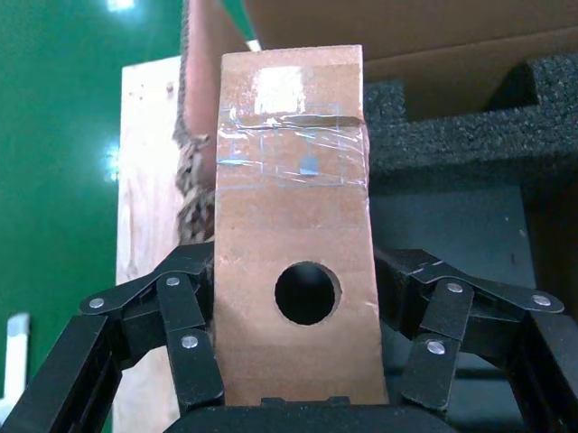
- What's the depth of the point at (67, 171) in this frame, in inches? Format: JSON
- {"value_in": 17}
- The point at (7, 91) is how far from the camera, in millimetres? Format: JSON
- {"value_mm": 460}
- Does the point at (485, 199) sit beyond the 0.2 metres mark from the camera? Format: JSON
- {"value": true}
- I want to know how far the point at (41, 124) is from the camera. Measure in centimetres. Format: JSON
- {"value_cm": 45}
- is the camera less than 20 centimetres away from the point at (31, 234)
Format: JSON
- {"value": false}
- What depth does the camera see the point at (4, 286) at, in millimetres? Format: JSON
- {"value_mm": 431}
